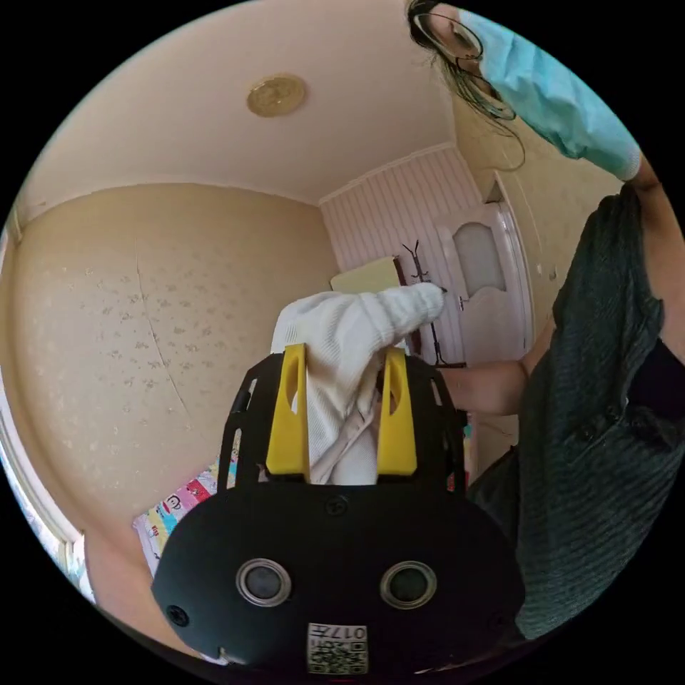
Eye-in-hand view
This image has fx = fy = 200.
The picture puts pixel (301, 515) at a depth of 4.3 cm.
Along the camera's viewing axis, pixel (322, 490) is 4.9 cm out.
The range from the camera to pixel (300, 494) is 4.8 cm.
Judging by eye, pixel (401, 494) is 4.8 cm from the camera.
